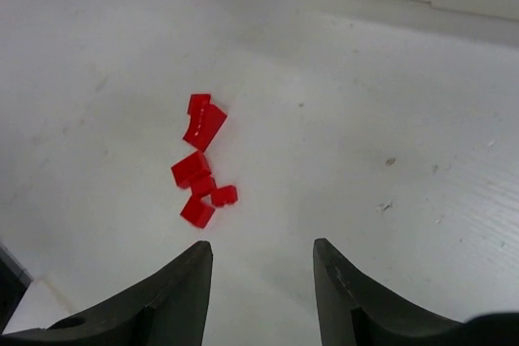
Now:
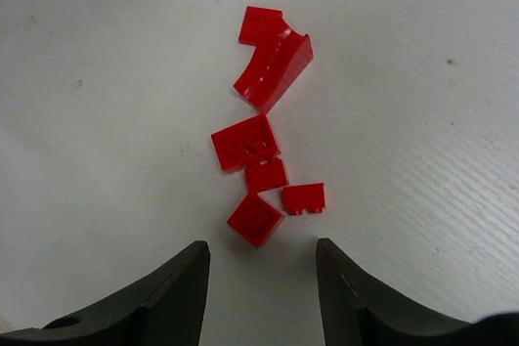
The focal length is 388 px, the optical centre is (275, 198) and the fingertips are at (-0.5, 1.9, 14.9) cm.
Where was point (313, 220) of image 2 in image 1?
[231, 208]
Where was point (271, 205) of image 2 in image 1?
[207, 203]
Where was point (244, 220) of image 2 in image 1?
[191, 213]
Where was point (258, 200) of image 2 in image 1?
[199, 201]
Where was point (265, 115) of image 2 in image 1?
[202, 152]
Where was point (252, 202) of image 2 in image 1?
[195, 202]
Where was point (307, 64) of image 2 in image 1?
[224, 121]
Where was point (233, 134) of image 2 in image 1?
[182, 165]
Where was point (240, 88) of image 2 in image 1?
[187, 139]
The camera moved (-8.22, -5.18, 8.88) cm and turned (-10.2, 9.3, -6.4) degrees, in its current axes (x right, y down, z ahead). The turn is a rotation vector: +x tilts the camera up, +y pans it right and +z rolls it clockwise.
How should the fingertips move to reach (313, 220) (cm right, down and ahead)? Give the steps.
In image 1: (231, 208)
Lens distortion: small
With the camera's turn undone = (231, 208) rotated by (10.2, -9.3, 6.4) degrees = (167, 129)
Disparity in x = 167 − 313 = -146 px
Pixels from centre = 167 − 275 = -108 px
Depth = (focal length × move right − pixels from centre × move ahead) ÷ disparity = (388 × (-8.22) − (-108) × 8.88) ÷ (-146) = (-3189.36 − (-959.04)) ÷ (-146) = -2230.32 ÷ (-146) = 15.3 cm
Right of the camera = (x − centre x) × depth ÷ focal length = (313 − 275) × 15.3 ÷ 388 = 1.5 cm
Down from the camera = (y − centre y) × depth ÷ focal length = (220 − 198) × 15.3 ÷ 388 = 0.9 cm
Offset = (right, down, depth) − fingertips = (1.5, 0.9, 15.3) − (-0.5, 1.9, 14.9) = (2.0, -1.0, 0.4) cm
Would the fingertips close on that exact spot? maybe
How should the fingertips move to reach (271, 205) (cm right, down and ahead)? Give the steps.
In image 1: (207, 203)
Lens distortion: small
With the camera's turn undone = (207, 203) rotated by (10.2, -9.3, 6.4) degrees = (142, 120)
Disparity in x = 142 − 271 = -129 px
Pixels from centre = 142 − 275 = -133 px
Depth = (focal length × move right − pixels from centre × move ahead) ÷ disparity = (388 × (-8.22) − (-133) × 8.88) ÷ (-129) = (-3189.36 − (-1181.04)) ÷ (-129) = -2008.32 ÷ (-129) = 15.6 cm
Right of the camera = (x − centre x) × depth ÷ focal length = (271 − 275) × 15.6 ÷ 388 = -0.2 cm
Down from the camera = (y − centre y) × depth ÷ focal length = (205 − 198) × 15.6 ÷ 388 = 0.3 cm
Offset = (right, down, depth) − fingertips = (-0.2, 0.3, 15.6) − (-0.5, 1.9, 14.9) = (0.3, -1.6, 0.7) cm
Would the fingertips close on that exact spot? no
